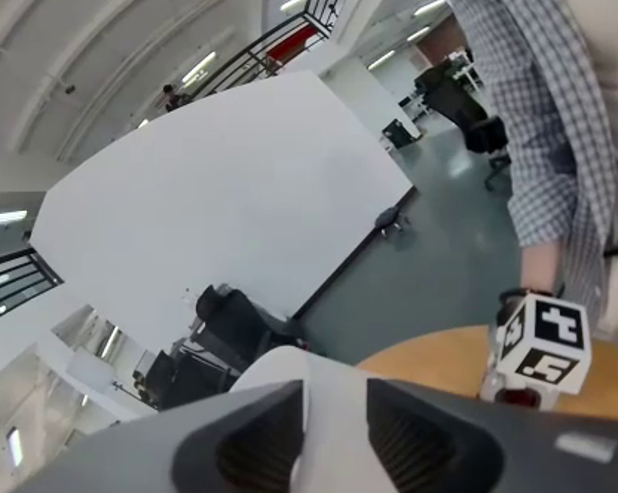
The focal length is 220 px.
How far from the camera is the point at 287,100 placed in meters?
2.232

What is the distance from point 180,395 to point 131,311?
1.627 m

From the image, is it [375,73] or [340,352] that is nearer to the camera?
[340,352]

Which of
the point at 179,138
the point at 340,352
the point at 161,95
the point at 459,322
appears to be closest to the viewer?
the point at 459,322

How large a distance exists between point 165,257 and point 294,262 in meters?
1.404

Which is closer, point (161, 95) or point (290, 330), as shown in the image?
point (290, 330)

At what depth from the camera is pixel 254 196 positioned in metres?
2.299

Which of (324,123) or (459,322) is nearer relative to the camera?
(459,322)

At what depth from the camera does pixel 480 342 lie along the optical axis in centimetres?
34.6

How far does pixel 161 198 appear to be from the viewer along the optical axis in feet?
6.968

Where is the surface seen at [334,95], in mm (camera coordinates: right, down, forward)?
(266, -1711, 2302)

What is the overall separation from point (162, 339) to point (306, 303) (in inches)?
70.56

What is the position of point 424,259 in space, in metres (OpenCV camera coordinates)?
(0.964, 0.092, 1.730)

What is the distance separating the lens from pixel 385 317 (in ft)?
5.280

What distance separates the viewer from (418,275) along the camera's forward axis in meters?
1.661

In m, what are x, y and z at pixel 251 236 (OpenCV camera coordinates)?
(-0.602, -0.107, 2.339)

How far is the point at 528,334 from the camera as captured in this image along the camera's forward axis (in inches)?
5.37

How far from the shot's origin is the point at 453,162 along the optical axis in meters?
2.470

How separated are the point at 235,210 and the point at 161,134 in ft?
3.799

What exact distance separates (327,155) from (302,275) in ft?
4.451

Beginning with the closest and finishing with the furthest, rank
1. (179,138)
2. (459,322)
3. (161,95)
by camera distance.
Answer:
(459,322) < (179,138) < (161,95)

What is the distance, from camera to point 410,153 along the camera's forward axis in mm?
3780

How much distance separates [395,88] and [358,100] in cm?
136.4
